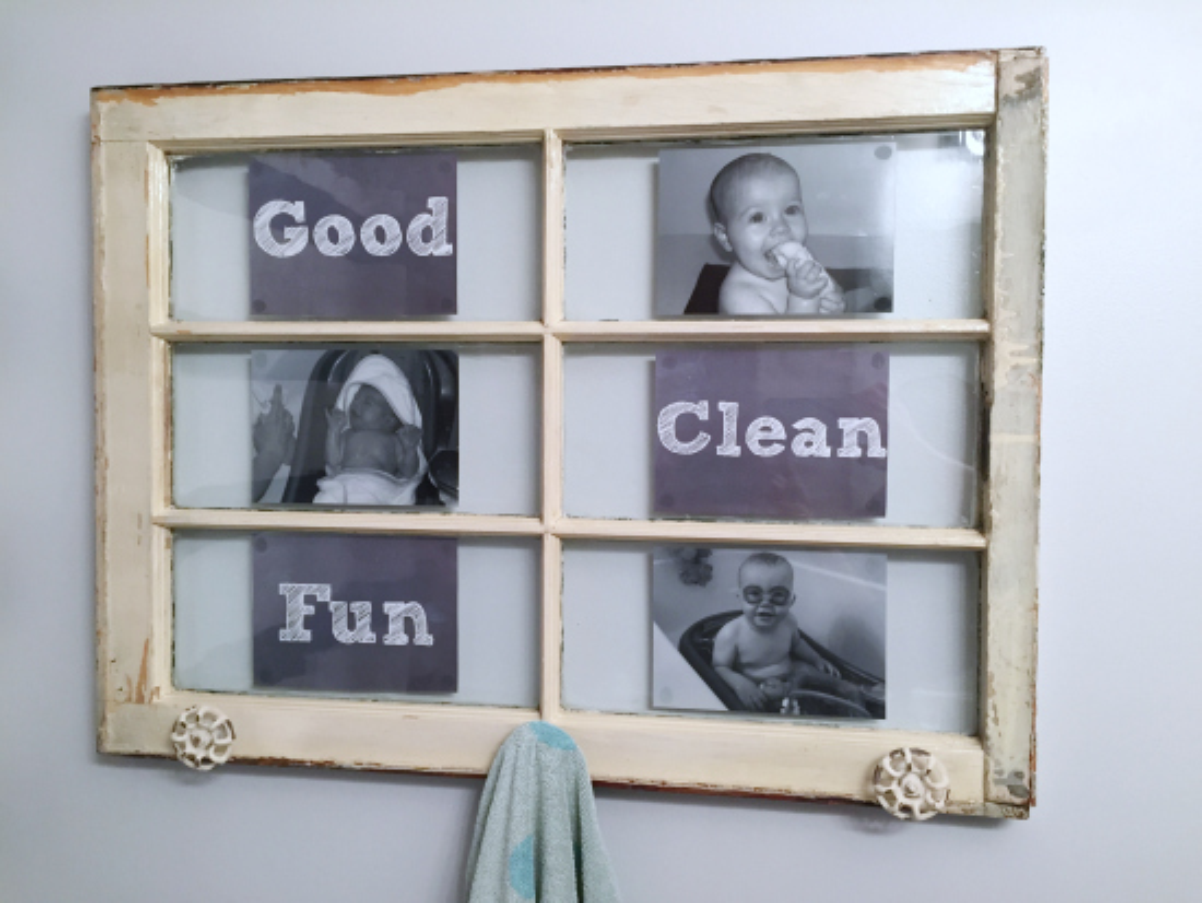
Looking at the white painted window frame seen at (x=558, y=123), how wide is it, in centimeters? No need to be exact. Answer: 73 cm
how big is the photo of infant seen at (x=776, y=230) lengthwise
[centimeters] No need to be exact. Answer: 18 cm
How far away from the viewer does the white painted window frame seen at (x=558, y=123) sit, in centimeters? No need to be exact. Answer: 85 cm
Work out how far the teal towel seen at (x=538, y=825) is from the photo of infant seen at (x=776, y=230). [centimeters] No need to be exact. Answer: 50 cm
What distance separates the teal towel seen at (x=538, y=825) from the camera, in centimeters? No need to be exact. Answer: 85 cm
